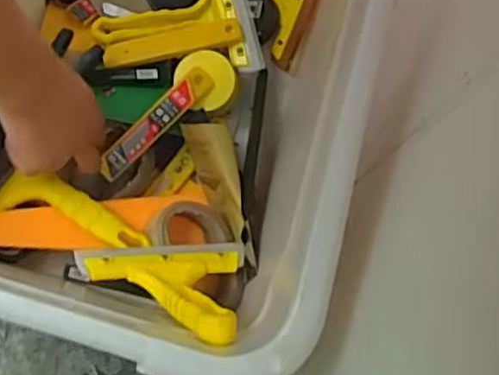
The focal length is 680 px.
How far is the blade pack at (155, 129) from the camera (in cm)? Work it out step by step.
Endpoints: (202, 73), (103, 176)
Actual span ≈ 13.2 cm
Apparent span = sqrt((202 - 103)^2 + (176 - 73)^2) = 143 px
Depth = focal length * actual span / apparent span = 680 * 13.2 / 143 = 62.8 cm
